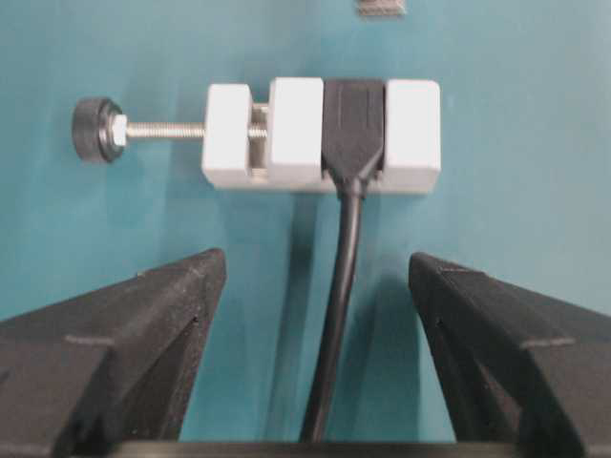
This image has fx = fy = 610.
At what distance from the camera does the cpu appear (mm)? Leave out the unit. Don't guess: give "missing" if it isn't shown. missing
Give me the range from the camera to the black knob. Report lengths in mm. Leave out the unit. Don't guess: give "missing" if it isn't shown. 169
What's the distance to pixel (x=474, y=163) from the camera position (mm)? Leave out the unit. 184
